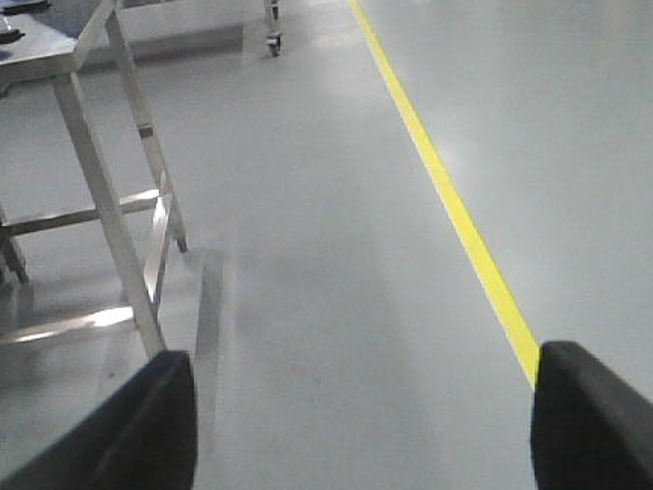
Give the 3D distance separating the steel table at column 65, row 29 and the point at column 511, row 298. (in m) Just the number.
1.15
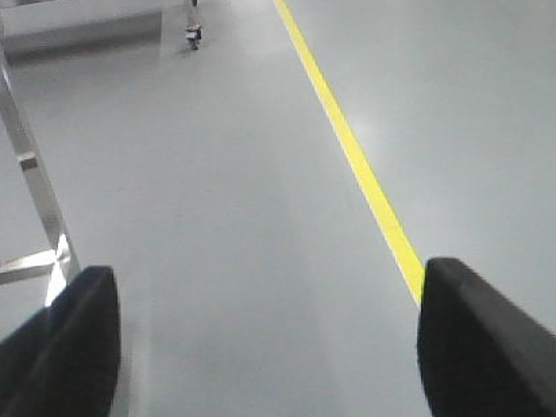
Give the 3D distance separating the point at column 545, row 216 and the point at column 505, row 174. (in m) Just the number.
0.20
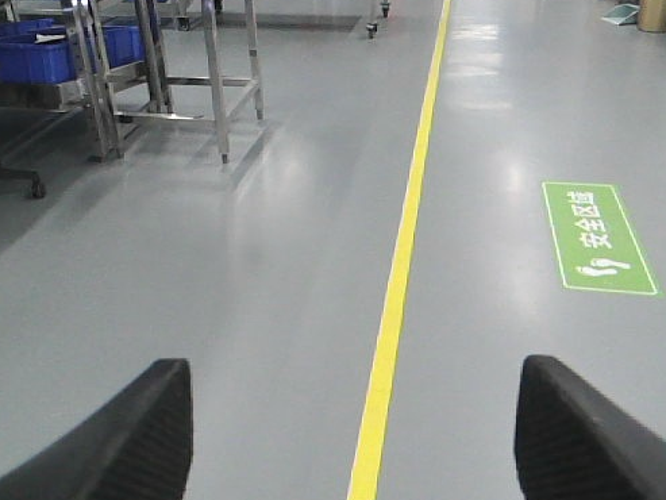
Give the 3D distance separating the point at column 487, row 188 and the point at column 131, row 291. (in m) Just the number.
1.38
